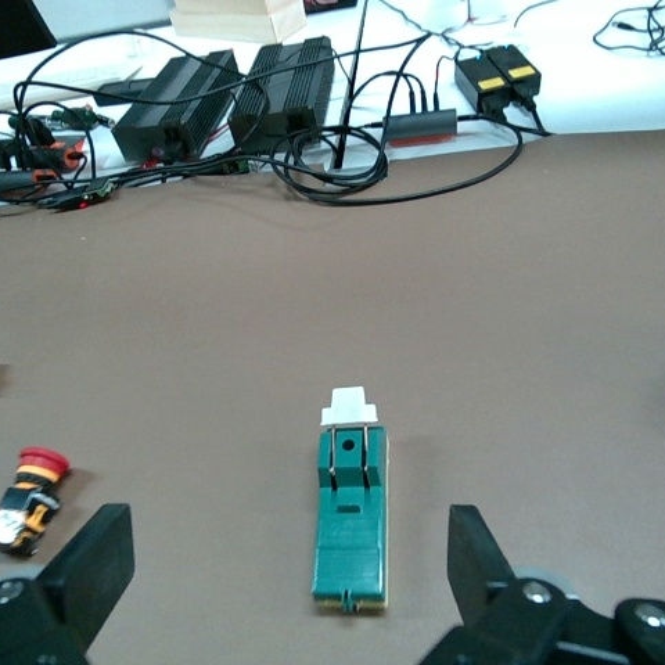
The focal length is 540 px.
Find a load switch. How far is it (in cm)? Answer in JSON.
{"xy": [351, 520], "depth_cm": 34.2}
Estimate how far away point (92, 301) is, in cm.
59.0
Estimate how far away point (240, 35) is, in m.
1.065
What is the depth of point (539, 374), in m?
0.424
